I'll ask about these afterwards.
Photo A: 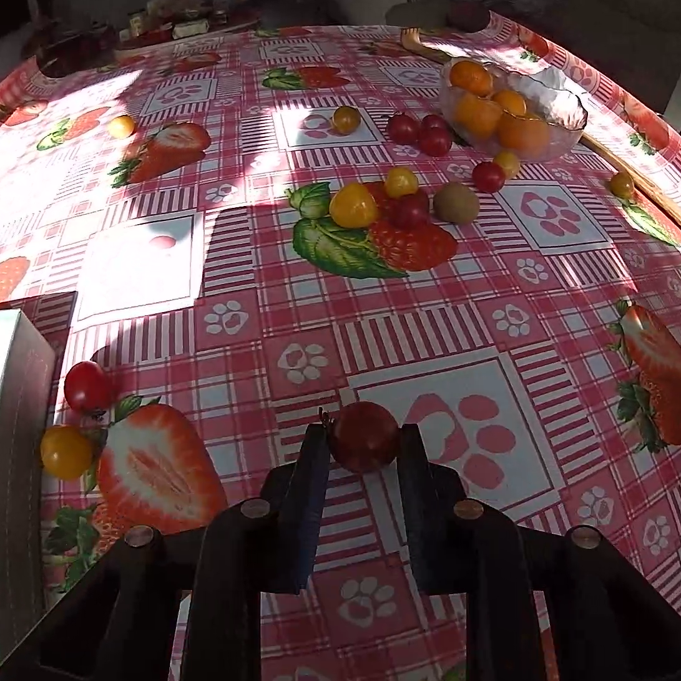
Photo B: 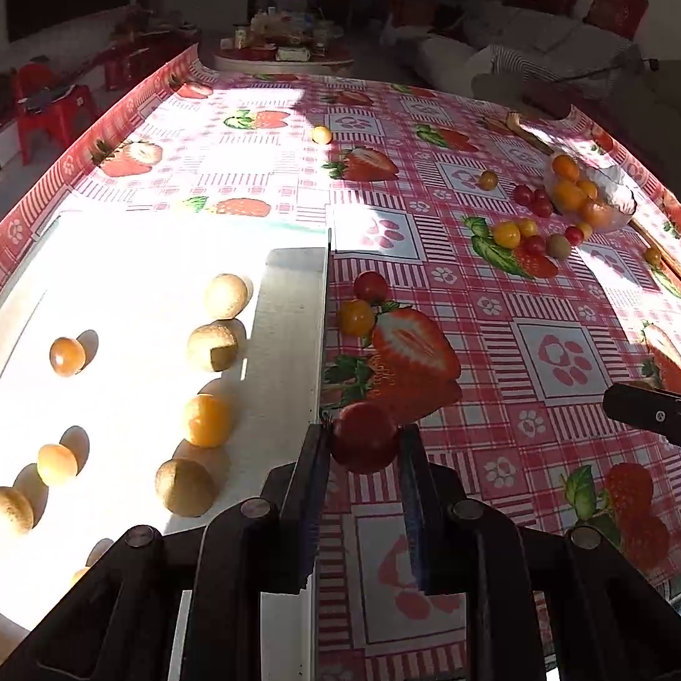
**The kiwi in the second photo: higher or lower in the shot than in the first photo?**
lower

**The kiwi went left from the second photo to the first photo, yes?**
no

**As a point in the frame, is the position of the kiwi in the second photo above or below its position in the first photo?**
below

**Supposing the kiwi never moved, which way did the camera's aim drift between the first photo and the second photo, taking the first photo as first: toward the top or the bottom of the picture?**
the top

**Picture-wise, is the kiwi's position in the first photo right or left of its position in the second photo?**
right

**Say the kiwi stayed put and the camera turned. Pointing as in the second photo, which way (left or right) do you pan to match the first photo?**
left

